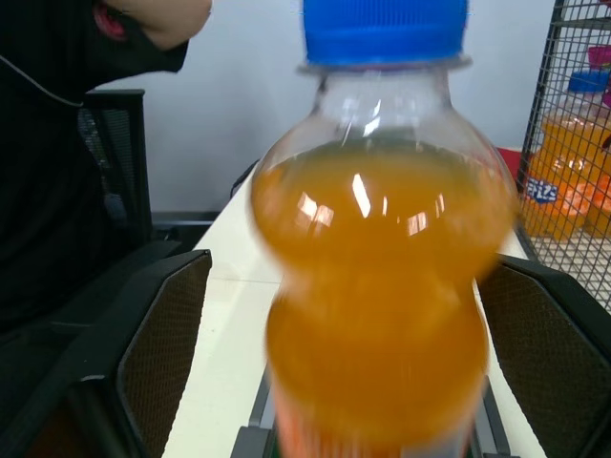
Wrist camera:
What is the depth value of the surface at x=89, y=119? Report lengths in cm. Depth: 69.1 cm.
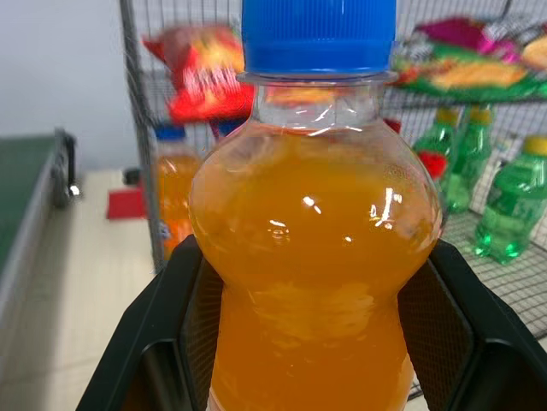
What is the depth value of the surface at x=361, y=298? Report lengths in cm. Depth: 7.1 cm.
